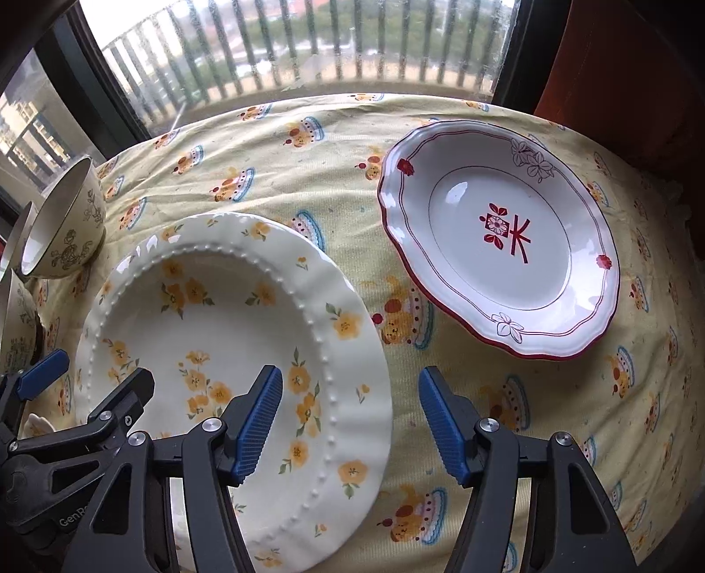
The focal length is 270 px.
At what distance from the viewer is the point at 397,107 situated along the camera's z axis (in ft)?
0.69

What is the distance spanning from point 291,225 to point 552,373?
0.640 feet

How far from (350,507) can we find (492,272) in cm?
14.7

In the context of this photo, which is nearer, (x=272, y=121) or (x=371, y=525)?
(x=371, y=525)

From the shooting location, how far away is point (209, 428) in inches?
2.82

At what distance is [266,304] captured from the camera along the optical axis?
133mm

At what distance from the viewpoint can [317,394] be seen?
0.370ft

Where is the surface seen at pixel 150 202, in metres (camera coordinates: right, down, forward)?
(-0.187, -0.094, 0.191)

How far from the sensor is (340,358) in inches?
4.31

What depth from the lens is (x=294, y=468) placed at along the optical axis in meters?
0.11

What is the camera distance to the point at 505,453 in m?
0.06

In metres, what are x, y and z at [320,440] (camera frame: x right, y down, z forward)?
(-0.012, 0.058, 0.104)

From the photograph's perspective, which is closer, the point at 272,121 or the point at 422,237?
the point at 422,237

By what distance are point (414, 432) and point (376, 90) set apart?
196.6 cm

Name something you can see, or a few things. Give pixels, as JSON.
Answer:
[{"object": "balcony railing", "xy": [309, 49]}, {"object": "red curtain", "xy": [617, 57]}]

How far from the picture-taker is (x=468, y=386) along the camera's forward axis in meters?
0.13

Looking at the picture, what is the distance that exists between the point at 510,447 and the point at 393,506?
8.6cm

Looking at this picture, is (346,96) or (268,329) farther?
(346,96)
